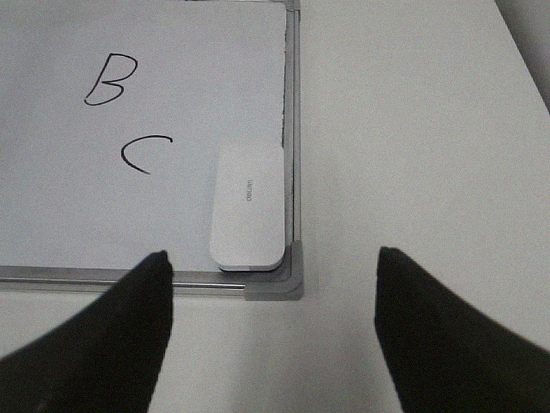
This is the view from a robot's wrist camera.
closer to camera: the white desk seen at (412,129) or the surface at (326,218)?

The surface at (326,218)

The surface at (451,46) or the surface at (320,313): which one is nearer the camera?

The surface at (320,313)

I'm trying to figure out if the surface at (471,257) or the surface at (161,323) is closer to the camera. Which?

The surface at (161,323)

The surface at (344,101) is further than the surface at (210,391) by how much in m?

0.184 m

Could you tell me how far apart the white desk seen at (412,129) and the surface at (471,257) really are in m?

0.157 m

